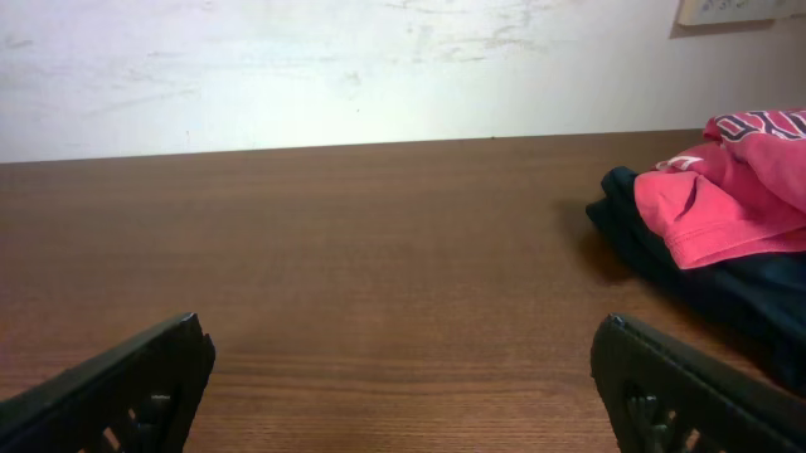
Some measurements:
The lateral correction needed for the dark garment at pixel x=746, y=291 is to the right.
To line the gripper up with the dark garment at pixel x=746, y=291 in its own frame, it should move 222 mm right and 76 mm down.
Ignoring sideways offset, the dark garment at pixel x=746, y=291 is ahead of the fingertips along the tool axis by 149 mm.
